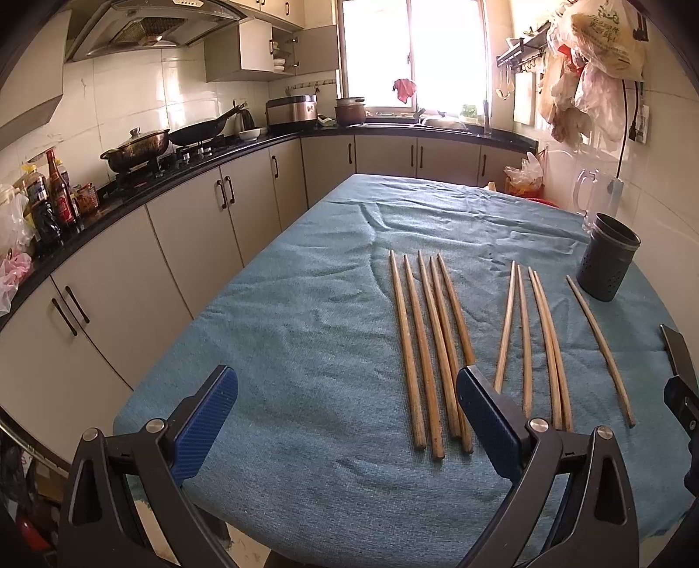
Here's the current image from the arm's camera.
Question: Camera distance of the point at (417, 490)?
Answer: 0.123 m

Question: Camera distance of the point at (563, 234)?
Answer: 0.385 m

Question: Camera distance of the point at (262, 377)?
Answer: 0.195 m

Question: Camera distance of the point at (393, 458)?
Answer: 0.142 m

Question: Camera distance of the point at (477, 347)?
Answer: 0.212 m

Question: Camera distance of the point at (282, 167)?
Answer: 1.384 m

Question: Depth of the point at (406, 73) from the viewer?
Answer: 1.510 m

